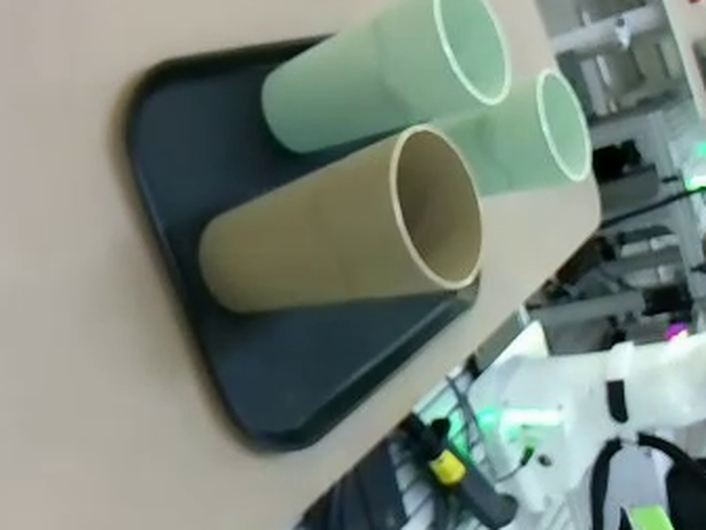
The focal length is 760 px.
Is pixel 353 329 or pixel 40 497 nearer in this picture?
pixel 40 497

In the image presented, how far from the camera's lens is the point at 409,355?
590 mm

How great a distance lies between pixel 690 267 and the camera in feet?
7.067

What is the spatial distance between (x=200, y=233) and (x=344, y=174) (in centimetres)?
12.5

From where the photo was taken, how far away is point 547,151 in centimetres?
52.5

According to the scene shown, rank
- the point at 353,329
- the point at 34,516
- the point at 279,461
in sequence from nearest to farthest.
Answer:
the point at 34,516
the point at 279,461
the point at 353,329

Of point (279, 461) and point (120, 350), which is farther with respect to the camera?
point (279, 461)

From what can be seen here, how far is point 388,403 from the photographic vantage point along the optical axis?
1.896ft

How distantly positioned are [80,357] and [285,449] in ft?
0.486

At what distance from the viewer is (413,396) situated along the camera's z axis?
23.95 inches

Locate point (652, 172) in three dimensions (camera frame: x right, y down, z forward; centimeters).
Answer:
(94.5, -29.1, 227.5)

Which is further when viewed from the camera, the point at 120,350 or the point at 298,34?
the point at 298,34

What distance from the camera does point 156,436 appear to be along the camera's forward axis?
414 millimetres

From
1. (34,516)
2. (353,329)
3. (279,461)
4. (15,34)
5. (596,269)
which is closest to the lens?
(34,516)

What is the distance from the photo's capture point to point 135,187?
1.416 ft

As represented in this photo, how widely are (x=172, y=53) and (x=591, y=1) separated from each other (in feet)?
12.547

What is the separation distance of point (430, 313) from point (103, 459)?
0.334m

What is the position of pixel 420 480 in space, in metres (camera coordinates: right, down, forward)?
(0.075, 0.243, 0.835)

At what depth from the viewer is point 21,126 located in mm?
382

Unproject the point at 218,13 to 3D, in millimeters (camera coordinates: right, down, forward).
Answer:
(-96, -178, 517)

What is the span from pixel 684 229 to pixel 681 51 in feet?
1.769

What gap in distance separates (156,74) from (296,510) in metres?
0.292

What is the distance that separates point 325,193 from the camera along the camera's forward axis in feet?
1.282
